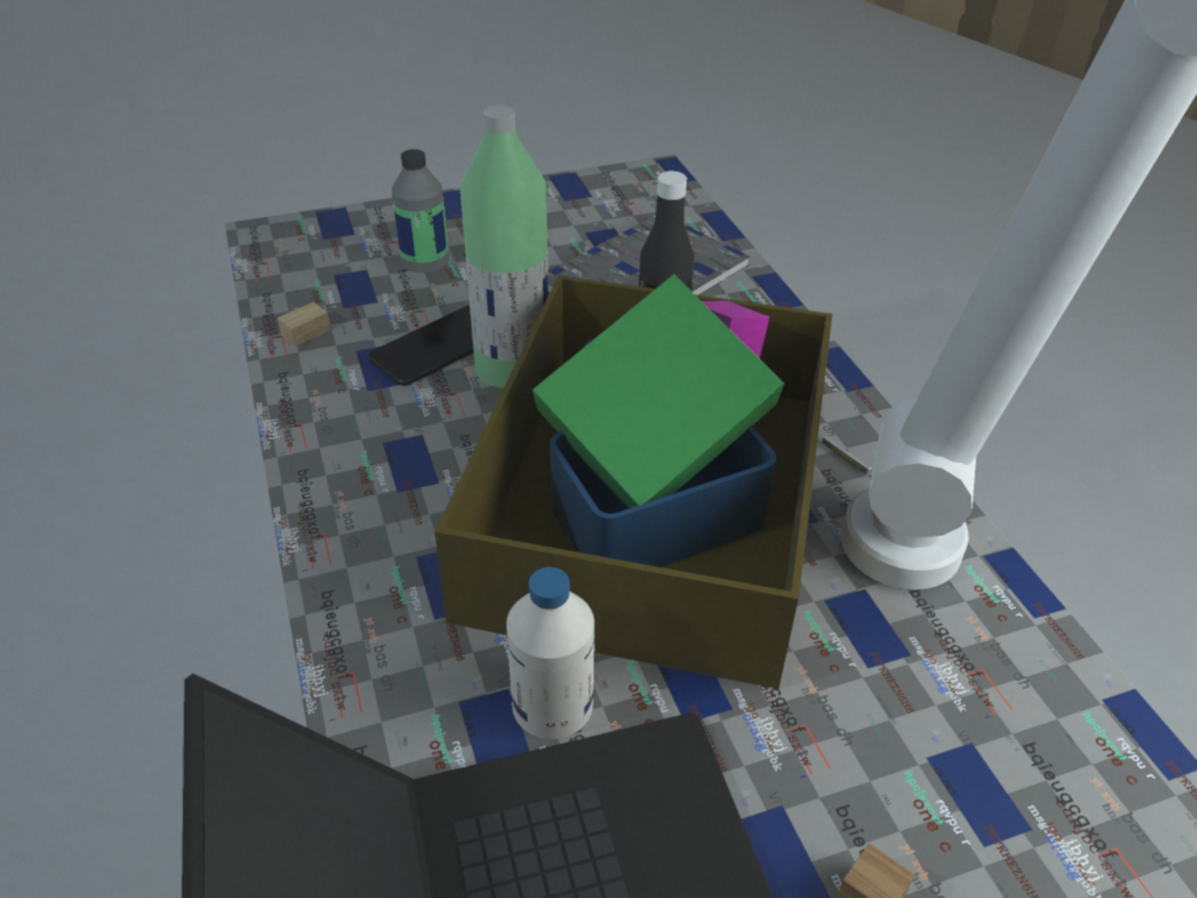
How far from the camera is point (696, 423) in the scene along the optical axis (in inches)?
37.88

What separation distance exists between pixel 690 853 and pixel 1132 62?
617 millimetres

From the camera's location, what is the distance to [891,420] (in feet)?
3.163

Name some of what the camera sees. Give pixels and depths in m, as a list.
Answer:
- block [304,323]: 1.245 m
- box [657,395]: 0.972 m

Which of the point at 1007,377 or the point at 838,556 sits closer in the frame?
the point at 1007,377

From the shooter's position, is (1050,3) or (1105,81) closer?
(1105,81)

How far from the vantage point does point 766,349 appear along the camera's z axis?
1.149 meters

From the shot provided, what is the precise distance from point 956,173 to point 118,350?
2434mm

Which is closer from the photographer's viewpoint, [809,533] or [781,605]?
[781,605]

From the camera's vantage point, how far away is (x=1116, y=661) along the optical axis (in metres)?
1.857

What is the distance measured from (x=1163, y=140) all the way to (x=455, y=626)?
0.670 m

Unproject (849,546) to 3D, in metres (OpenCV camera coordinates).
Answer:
(0.240, 0.093, 1.000)

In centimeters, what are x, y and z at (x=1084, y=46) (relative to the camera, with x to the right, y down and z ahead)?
(171.7, -142.1, 369.7)

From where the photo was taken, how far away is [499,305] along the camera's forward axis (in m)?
1.122

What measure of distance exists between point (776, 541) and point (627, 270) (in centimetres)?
48.6

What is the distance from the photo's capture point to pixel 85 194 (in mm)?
3050

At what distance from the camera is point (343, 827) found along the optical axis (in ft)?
2.325

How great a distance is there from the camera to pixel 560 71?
12.306ft
